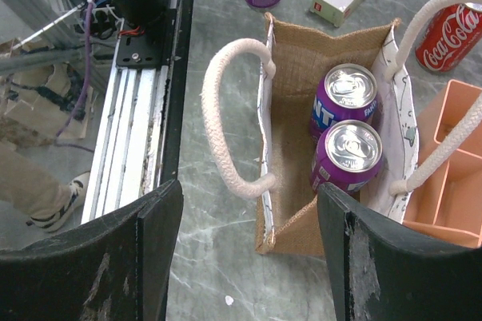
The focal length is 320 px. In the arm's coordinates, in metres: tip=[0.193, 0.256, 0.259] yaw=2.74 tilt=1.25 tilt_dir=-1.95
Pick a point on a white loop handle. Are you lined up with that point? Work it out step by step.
White loop handle: at (245, 189)
Spot straight below the gripper: (264, 219)
Gap right in the image: about -0.009 m
Gap up in the image: about 0.009 m
Image right, in the arm's axes = (cos(yaw), sin(yaw)) = (cos(2.74), sin(2.74)) = (-0.920, 0.391)
Image up, in the arm's axes = (-sin(yaw), cos(yaw)) = (-0.391, -0.920)
Move = gap right * image right + gap up * image up = -0.009 * (-0.920, 0.391) + 0.009 * (-0.391, -0.920) = (0.005, -0.012) m
Target = tip + move = (0.193, 0.256) + (0.005, -0.012) = (0.198, 0.244) m
Distance to move = sqrt(0.005^2 + (-0.012)^2) = 0.013 m
Lined up (within 0.02 m)? 0.013 < 0.02, so yes
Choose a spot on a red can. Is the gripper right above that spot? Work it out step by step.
Red can: at (456, 29)
Spot straight below the gripper: (264, 219)
Gap right in the image: about 0.229 m
Gap up in the image: about 0.236 m
Image right, in the arm's axes = (cos(yaw), sin(yaw)) = (cos(2.74), sin(2.74)) = (-0.920, 0.391)
Image up, in the arm's axes = (-sin(yaw), cos(yaw)) = (-0.391, -0.920)
Move = gap right * image right + gap up * image up = 0.229 * (-0.920, 0.391) + 0.236 * (-0.391, -0.920) = (-0.303, -0.128) m
Target = tip + move = (0.193, 0.256) + (-0.303, -0.128) = (-0.110, 0.128) m
Distance to move = sqrt((-0.303)^2 + (-0.128)^2) = 0.329 m
Lined up (within 0.02 m)? 0.329 >= 0.02, so no
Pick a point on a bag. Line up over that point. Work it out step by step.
Bag: at (304, 53)
Spot straight below the gripper: (264, 219)
Gap right in the image: about 0.041 m
Gap up in the image: about 0.177 m
Image right, in the arm's axes = (cos(yaw), sin(yaw)) = (cos(2.74), sin(2.74)) = (-0.920, 0.391)
Image up, in the arm's axes = (-sin(yaw), cos(yaw)) = (-0.391, -0.920)
Move = gap right * image right + gap up * image up = 0.041 * (-0.920, 0.391) + 0.177 * (-0.391, -0.920) = (-0.107, -0.147) m
Target = tip + move = (0.193, 0.256) + (-0.107, -0.147) = (0.086, 0.109) m
Distance to move = sqrt((-0.107)^2 + (-0.147)^2) = 0.182 m
Lined up before the move (within 0.02 m)? 0.182 >= 0.02, so no
